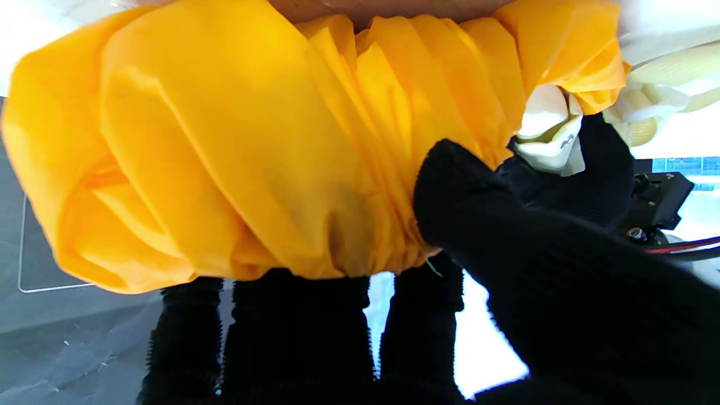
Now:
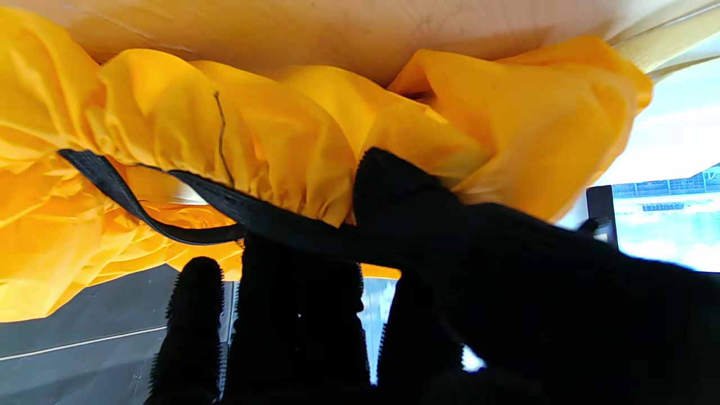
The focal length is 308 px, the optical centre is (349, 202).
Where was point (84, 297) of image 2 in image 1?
hidden
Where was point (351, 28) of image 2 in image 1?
out of view
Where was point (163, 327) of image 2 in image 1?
hidden
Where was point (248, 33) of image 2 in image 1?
out of view
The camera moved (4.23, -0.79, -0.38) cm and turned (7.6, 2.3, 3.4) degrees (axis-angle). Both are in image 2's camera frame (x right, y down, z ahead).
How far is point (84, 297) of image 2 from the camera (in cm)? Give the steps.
Same point in image 1: hidden, so can't triangulate
Estimated depth ≈ 42.4 cm
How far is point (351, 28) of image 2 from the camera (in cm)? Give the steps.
Same point in image 1: out of view, so can't triangulate
Estimated depth ≈ 13.8 cm
